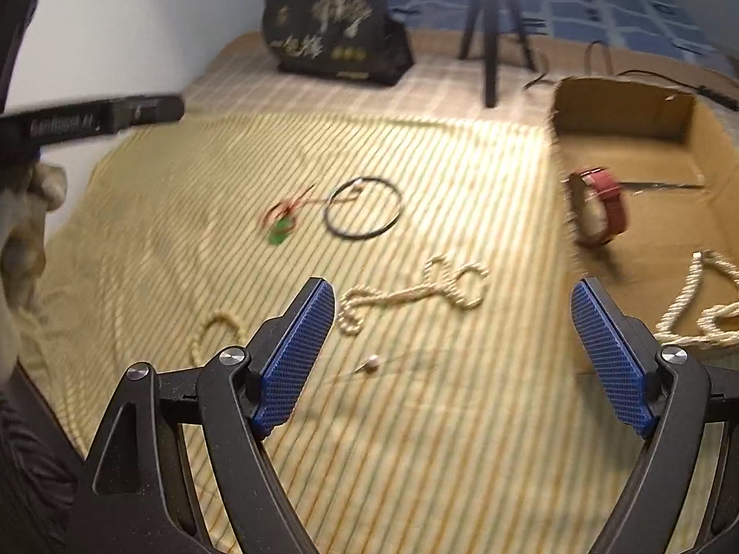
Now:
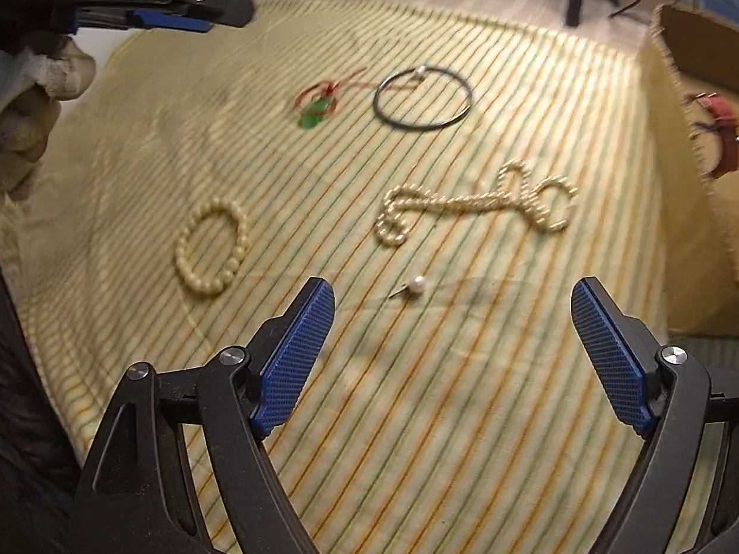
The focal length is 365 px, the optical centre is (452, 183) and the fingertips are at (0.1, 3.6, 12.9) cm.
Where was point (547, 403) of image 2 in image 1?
[479, 433]
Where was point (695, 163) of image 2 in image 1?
[570, 243]
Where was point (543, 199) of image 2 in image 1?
[461, 283]
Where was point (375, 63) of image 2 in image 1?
[322, 178]
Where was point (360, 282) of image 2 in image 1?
[332, 364]
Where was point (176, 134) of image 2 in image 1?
[170, 254]
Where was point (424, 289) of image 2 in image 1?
[379, 364]
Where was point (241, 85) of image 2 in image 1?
[217, 205]
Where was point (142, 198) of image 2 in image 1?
[153, 311]
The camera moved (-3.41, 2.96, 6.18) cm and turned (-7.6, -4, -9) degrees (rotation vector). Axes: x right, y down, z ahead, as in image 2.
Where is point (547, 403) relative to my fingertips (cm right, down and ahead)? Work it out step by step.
Same point in image 1: (479, 433)
Lens distortion: too large to triangulate
Depth by eye ~ 13.4 cm
Right of the camera ~ 4.2 cm
Down from the camera ~ 9.5 cm
From the fingertips = (right, down, depth) - fingertips = (4.2, 9.5, 13.4) - (0.1, 3.6, 12.9) = (4.1, 5.9, 0.5) cm
Is that point where the fingertips would close? no
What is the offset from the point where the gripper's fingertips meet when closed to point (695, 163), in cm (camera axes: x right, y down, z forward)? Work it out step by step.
Same point in image 1: (570, 243)
Lens distortion: too large to triangulate
Depth by eye ~ 14.2 cm
Right of the camera ~ 11.3 cm
Down from the camera ~ -1.0 cm
From the fingertips = (right, down, depth) - fingertips = (11.3, -1.0, 14.2) - (0.1, 3.6, 12.9) = (11.2, -4.6, 1.3) cm
Is that point where the fingertips would close? no
